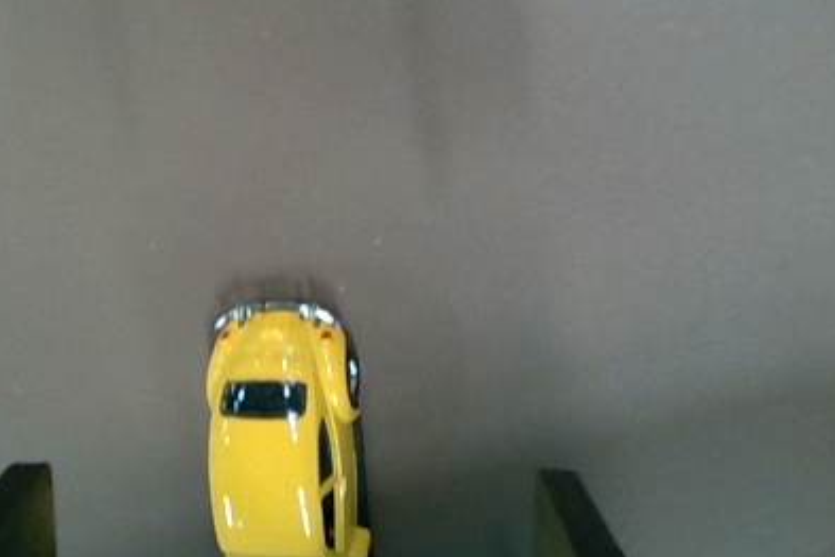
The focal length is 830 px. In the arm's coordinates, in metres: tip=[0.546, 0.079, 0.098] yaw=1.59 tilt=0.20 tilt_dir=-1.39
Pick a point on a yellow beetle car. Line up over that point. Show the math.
Yellow beetle car: pixel (281, 387)
Going straight down, the gripper lands at: (382, 327)
Offset right in the picture ≈ -0.026 m
Offset up in the picture ≈ -0.012 m
Picture right, in the arm's axes = (cos(yaw), sin(yaw)) = (cos(1.59), sin(1.59)) = (-0.019, 1.000)
Picture up, in the arm's axes = (-sin(yaw), cos(yaw)) = (-1.000, -0.019)
Move = offset right · picture right + offset up · picture up = -0.026 · (-0.019, 1.000) + (-0.012) · (-1.000, -0.019) = (0.012, -0.026) m
New position = tip + move = (0.546, 0.079) + (0.012, -0.026) = (0.558, 0.053) m
Length of the move = √(0.012² + (-0.026)²) = 0.029 m
Lined up to begin with (within 0.02 m)? 0.029 ≥ 0.02, so no
